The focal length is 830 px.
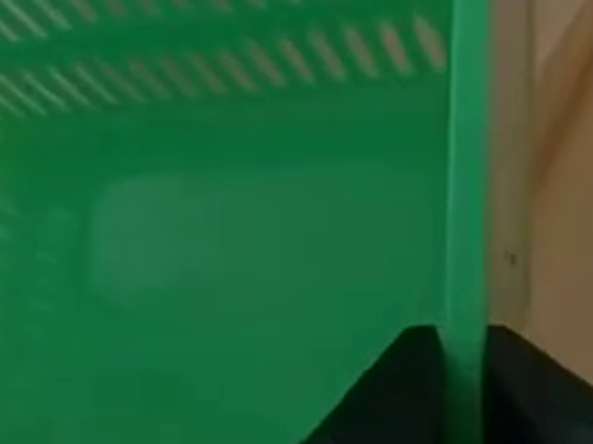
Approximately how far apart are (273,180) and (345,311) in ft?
0.113

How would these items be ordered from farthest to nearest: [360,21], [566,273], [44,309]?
[566,273] > [44,309] > [360,21]

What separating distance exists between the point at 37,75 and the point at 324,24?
0.072 meters

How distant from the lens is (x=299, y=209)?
0.178 m

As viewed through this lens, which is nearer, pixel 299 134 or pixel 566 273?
pixel 299 134

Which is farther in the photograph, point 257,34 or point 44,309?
point 44,309

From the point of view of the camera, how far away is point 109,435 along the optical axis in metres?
0.183

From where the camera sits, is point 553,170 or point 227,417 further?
point 553,170

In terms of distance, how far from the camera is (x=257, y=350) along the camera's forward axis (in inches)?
6.83

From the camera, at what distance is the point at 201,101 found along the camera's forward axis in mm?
191

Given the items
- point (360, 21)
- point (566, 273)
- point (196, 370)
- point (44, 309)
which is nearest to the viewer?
point (360, 21)

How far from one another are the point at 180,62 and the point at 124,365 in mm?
67

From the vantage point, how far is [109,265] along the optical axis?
0.642ft

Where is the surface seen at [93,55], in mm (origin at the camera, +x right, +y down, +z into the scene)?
(-43, -36, 183)

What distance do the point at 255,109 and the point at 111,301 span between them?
2.12 inches

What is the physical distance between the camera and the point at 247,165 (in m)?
0.187

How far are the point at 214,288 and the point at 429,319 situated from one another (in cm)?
4.9

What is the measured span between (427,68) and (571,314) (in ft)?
0.512

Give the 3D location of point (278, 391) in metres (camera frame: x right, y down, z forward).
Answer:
(-0.003, 0.034, 0.169)

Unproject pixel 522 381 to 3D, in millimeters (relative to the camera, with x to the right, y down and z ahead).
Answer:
(23, 16, 84)

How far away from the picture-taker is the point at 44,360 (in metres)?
0.195

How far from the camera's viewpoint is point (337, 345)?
0.166m

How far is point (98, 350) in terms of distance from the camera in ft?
0.624
